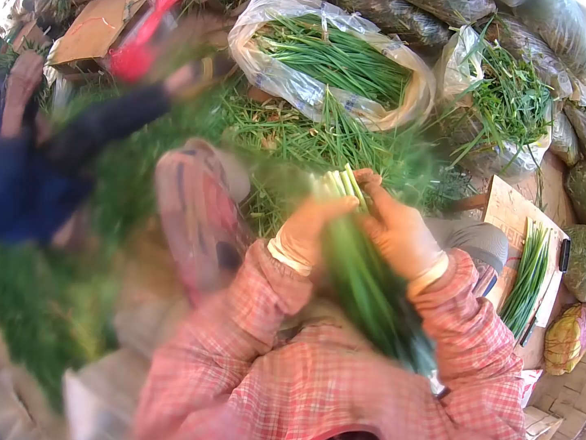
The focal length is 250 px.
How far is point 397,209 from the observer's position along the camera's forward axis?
0.827ft

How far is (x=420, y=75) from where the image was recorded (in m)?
0.562

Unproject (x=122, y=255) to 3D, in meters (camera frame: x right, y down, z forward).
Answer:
(-0.588, 0.123, 0.710)

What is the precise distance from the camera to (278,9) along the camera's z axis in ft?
1.663

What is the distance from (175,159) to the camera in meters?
0.308

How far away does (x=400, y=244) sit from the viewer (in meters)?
0.241

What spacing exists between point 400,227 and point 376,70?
24.15 inches

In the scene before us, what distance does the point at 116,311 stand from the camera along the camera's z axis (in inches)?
26.18

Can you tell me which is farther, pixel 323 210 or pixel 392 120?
pixel 392 120

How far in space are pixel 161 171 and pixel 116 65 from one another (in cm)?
63.5

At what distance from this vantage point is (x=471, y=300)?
8.70 inches

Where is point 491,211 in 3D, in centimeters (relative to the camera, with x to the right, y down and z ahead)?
(46.4, -1.8, 45.5)

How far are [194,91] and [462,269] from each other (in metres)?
0.887

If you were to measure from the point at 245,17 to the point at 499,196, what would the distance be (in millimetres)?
827

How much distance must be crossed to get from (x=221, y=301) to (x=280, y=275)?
0.090 m

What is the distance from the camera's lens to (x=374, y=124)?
2.018 feet

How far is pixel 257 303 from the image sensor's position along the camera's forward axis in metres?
0.281

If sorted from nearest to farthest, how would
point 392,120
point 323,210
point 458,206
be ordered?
point 323,210 → point 392,120 → point 458,206

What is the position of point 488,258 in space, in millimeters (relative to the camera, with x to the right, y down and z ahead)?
(320, 66, 318)

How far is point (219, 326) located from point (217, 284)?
0.252 feet

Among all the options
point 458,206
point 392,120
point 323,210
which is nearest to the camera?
point 323,210

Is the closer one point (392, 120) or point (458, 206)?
point (392, 120)
